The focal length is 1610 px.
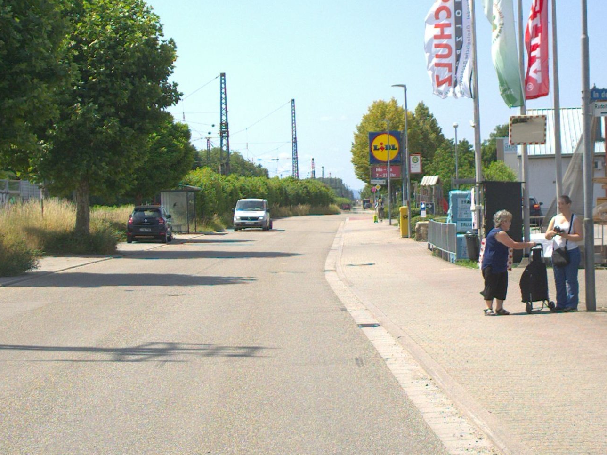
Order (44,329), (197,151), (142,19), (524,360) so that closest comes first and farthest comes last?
(524,360) < (44,329) < (142,19) < (197,151)

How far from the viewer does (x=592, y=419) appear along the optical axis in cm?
1152

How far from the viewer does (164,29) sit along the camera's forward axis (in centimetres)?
5354

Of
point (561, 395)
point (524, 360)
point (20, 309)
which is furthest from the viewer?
point (20, 309)

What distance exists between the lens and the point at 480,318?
21657 mm

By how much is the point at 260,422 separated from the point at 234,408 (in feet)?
2.97

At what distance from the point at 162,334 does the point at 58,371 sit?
475 cm

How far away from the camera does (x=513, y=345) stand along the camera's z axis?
58.3 feet

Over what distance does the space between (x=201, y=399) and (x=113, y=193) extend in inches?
1742

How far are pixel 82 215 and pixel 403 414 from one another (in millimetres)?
49508

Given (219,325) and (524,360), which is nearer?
(524,360)

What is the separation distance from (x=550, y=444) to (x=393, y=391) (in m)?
3.64

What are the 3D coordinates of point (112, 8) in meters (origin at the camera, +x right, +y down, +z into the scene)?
(-6.25, -7.14, 52.81)

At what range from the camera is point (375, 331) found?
20.5 meters

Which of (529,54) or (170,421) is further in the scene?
(529,54)

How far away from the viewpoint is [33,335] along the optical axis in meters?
19.9

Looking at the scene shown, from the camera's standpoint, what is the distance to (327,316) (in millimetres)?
23438

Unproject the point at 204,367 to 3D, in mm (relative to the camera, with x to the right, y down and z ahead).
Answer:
(-974, 1366, 15876)

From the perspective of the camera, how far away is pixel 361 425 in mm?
11500

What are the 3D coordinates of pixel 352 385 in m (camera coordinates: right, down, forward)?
(0.43, 1.38, 14.17)

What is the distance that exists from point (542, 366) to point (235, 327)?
650cm

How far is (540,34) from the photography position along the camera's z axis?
39573 mm

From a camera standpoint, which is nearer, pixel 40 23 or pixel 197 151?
pixel 40 23
